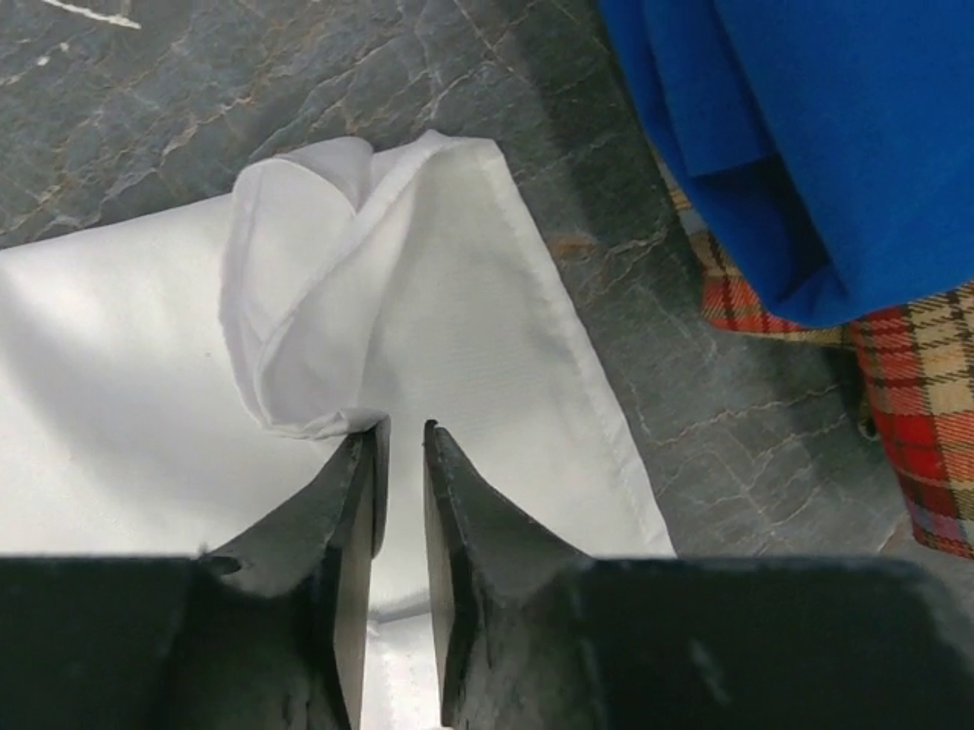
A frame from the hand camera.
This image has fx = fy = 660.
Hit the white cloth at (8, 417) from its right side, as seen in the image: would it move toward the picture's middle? No.
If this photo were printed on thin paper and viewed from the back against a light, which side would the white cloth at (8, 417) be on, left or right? Right.
